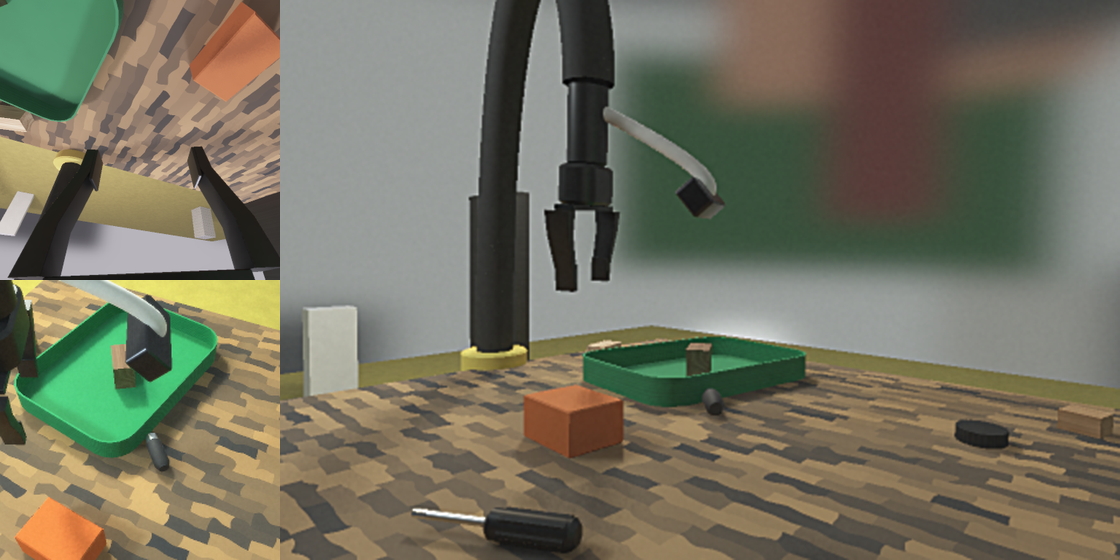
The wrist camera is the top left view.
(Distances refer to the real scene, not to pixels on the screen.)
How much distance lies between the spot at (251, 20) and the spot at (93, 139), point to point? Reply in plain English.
About 11.4 inches.
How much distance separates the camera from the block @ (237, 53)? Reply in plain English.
Maybe 6.1 inches.
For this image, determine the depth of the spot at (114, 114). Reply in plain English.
Maybe 11.0 inches.
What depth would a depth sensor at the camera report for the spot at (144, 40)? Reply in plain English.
About 7.5 inches.
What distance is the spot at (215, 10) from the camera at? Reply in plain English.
It's 6.4 inches away.
